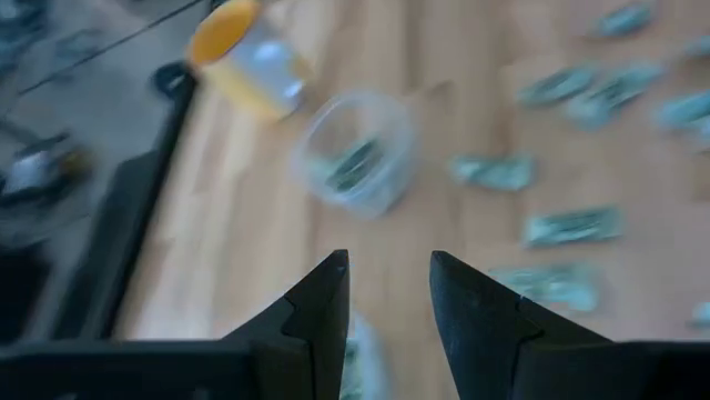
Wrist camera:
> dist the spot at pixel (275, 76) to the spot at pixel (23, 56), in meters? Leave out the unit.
4.721
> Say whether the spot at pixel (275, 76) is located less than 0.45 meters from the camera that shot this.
Yes.
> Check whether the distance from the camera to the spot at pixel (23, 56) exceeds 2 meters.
Yes.
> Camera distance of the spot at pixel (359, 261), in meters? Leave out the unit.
0.281
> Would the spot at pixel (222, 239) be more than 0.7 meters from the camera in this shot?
No.
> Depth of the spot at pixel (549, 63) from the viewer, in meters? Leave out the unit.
0.280
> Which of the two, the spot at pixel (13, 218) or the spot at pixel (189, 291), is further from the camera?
spot at pixel (13, 218)
